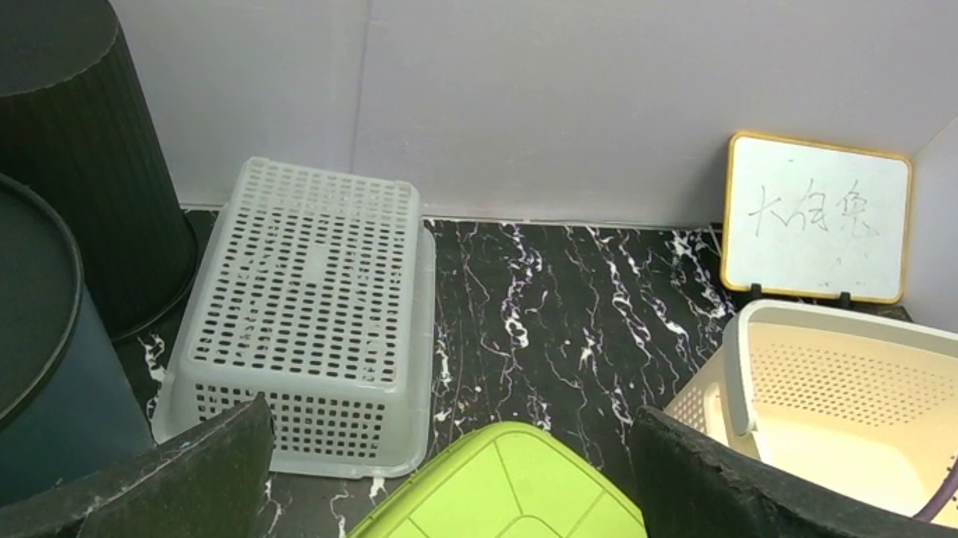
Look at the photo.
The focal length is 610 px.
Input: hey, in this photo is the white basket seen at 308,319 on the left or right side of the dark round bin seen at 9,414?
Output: right
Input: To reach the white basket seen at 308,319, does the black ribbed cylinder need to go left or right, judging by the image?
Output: right
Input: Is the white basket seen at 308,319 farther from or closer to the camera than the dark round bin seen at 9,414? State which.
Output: farther
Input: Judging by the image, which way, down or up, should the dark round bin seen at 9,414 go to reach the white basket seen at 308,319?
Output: up
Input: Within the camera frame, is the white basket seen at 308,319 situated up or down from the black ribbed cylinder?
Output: down
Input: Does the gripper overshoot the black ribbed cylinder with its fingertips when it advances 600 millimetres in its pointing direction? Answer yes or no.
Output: Yes.
